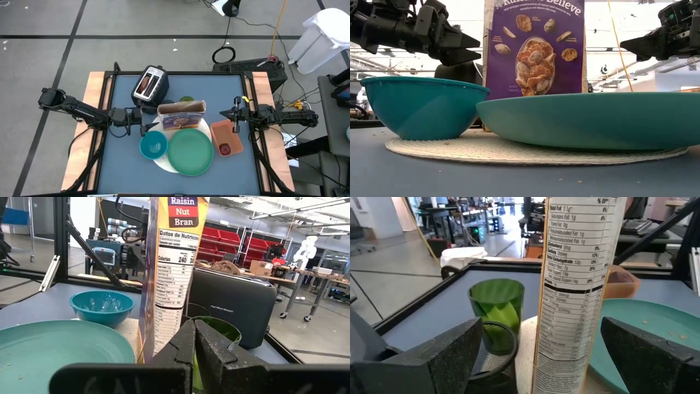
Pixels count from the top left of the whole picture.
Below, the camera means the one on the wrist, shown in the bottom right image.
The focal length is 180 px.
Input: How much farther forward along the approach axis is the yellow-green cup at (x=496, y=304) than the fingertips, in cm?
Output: about 14.7cm
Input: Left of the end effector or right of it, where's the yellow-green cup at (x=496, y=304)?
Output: left
